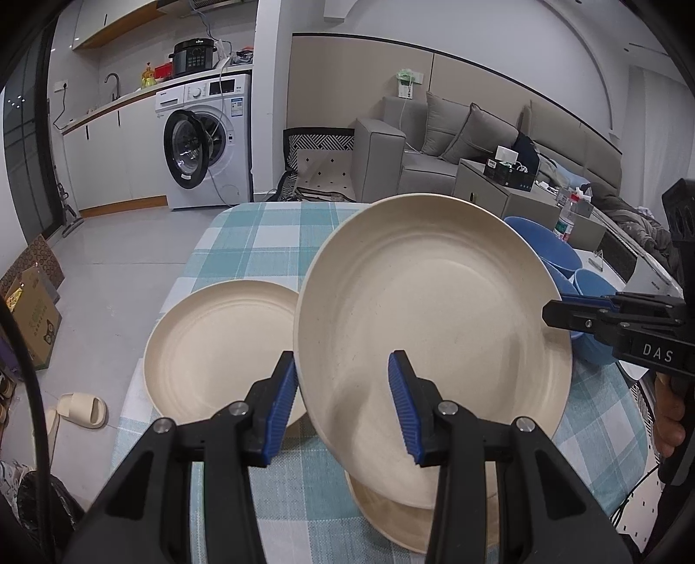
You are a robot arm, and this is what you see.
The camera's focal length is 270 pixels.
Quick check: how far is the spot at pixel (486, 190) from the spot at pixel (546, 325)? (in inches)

35.1 in.

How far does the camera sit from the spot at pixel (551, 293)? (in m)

0.160 m.

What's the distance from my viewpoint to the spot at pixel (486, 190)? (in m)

0.861 m.

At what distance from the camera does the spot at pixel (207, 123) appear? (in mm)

1145 mm.

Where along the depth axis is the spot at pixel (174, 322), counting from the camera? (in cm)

25.5 cm.

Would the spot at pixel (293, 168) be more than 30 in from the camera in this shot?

Yes.

